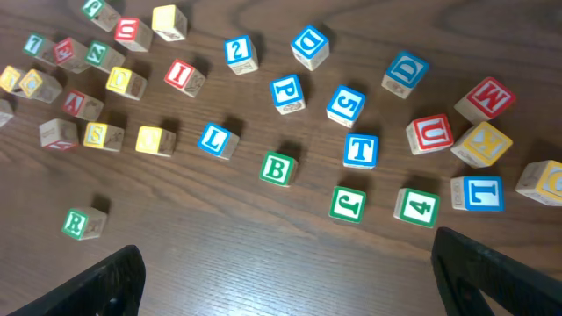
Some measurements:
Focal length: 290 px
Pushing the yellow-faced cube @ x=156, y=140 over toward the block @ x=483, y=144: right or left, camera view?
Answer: right
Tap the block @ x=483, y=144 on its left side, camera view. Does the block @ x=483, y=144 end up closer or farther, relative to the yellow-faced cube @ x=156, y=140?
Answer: farther
